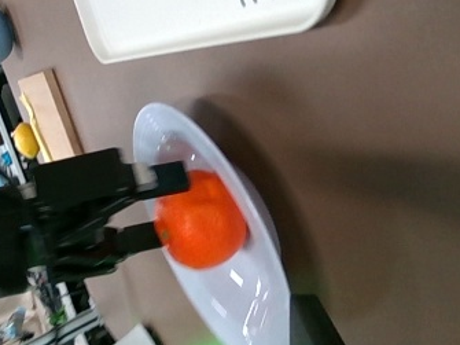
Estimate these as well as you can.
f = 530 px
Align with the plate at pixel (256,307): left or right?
Right.
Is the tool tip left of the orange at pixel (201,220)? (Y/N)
Y.
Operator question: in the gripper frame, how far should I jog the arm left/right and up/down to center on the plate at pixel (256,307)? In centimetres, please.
7.9 centimetres right and 11.9 centimetres down.
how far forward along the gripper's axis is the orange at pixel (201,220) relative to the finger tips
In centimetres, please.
20.4 centimetres.
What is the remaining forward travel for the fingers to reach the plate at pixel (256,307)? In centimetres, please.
23.0 centimetres.
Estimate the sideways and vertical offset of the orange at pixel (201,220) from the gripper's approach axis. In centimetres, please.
3.5 centimetres right and 4.2 centimetres down.
